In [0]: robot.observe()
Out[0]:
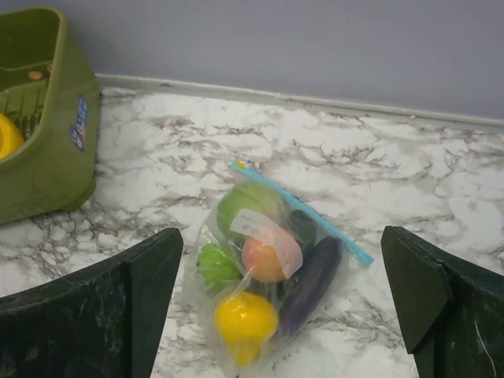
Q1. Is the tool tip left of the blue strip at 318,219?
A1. Yes.

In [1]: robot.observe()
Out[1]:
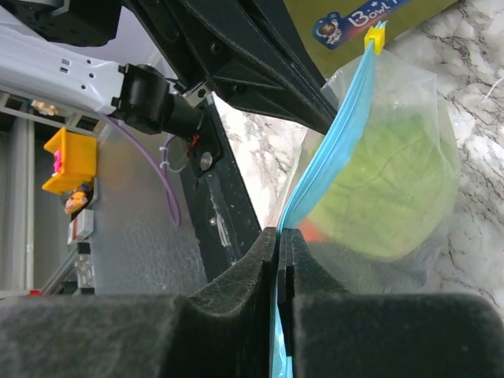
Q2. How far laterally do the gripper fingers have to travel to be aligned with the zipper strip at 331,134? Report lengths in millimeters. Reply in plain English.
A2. 21mm right, roughly.

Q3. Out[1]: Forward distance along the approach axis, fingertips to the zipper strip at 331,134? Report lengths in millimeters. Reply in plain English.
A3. The zipper strip at 331,134: 27mm.

